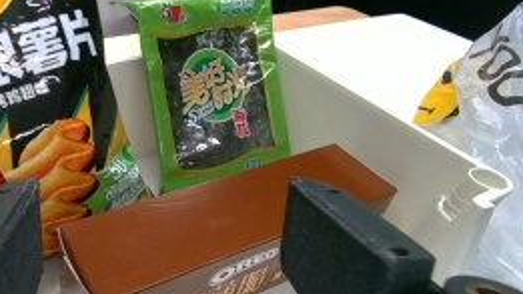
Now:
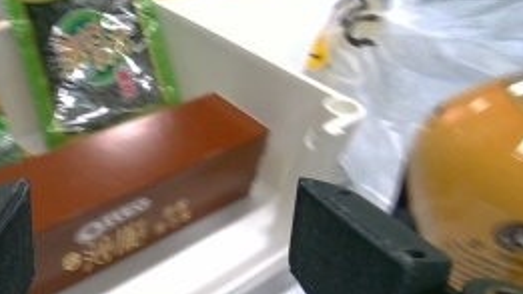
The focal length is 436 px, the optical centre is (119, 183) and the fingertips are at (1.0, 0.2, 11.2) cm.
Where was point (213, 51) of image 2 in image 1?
[335, 101]
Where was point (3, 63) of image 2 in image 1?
[129, 92]
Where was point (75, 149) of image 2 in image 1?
[206, 190]
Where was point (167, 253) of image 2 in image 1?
out of view
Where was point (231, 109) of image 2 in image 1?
[355, 163]
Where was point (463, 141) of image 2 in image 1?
out of view
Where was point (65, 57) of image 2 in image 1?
[188, 93]
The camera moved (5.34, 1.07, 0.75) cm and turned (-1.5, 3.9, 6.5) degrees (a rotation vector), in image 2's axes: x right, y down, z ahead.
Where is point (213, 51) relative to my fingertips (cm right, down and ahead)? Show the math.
In image 1: (335, 101)
Lens distortion: small
Without the rotation = (335, 101) rotated by (1.5, -3.9, -6.5) degrees = (289, 70)
Parallax in x = 289 - 213 = 76 px
Pixels from centre = 289 - 119 = 170 px
Depth = (focal length · move right - pixels from centre · move ahead) / parallax = (436 · 5.34 - 170 · 0.75) / 76 = (2328.24 - 127.5) / 76 = 2200.74 / 76 = 29.0 cm
Right of the camera ≈ 6.3 cm
Down from the camera ≈ -8.9 cm
From the fingertips = (right, down, depth) - fingertips = (6.3, -8.9, 29.0) - (1.0, 0.2, 11.2) = (5.3, -9.1, 17.8) cm
Between the fingers? no
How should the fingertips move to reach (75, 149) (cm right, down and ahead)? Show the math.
In image 1: (206, 190)
Lens distortion: small
Without the rotation = (206, 190) rotated by (1.5, -3.9, -6.5) degrees = (175, 170)
Parallax in x = 175 - 75 = 100 px
Pixels from centre = 175 - 119 = 56 px
Depth = (focal length · move right - pixels from centre · move ahead) / parallax = (436 · 5.34 - 56 · 0.75) / 100 = (2328.24 - 42) / 100 = 2286.24 / 100 = 22.9 cm
Right of the camera = (x - centre x) · depth / focal length = (75 - 119) · 22.9 / 436 = -2.3 cm
Down from the camera = (y - centre y) · depth / focal length = (149 - 183) · 22.9 / 436 = -1.8 cm
From the fingertips = (right, down, depth) - fingertips = (-2.3, -1.8, 22.9) - (1.0, 0.2, 11.2) = (-3.3, -2.0, 11.7) cm
Between the fingers? no
